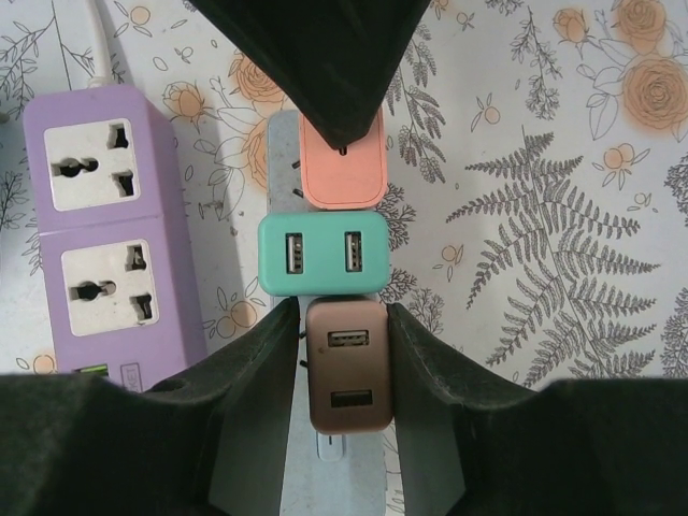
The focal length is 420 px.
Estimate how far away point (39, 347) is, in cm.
19.0
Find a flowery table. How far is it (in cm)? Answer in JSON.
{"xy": [559, 270], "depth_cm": 21.0}
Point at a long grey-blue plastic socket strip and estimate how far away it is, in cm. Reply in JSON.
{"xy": [282, 161], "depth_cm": 17.7}
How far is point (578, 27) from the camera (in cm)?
21.9
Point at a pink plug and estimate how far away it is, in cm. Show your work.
Position in the image: (344, 177)
Opposite edges: (300, 165), (385, 157)
Size in the image = √((385 - 300)² + (165 - 157)²) = 85 px
Real size ≈ 2.7 cm
Depth = focal length · real size / size in the image = 420 · 2.7 / 85 = 13.3 cm
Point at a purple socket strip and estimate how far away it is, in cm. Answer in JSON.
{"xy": [102, 215], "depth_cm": 16.6}
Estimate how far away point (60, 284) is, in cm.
16.3
